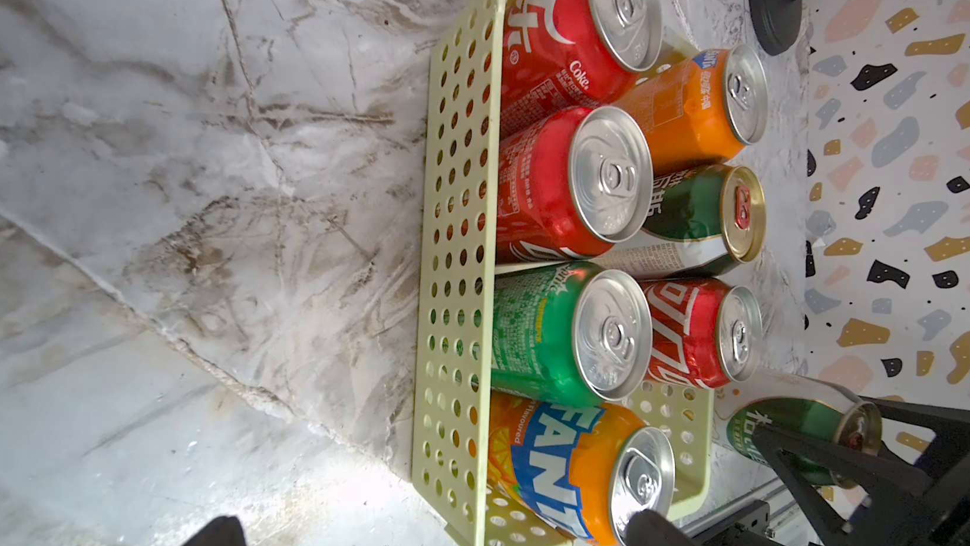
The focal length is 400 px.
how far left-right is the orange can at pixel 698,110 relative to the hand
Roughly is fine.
149 mm to the right
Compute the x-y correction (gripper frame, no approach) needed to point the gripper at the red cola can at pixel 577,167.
60 mm to the right, 62 mm up
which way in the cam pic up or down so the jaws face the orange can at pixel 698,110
Up
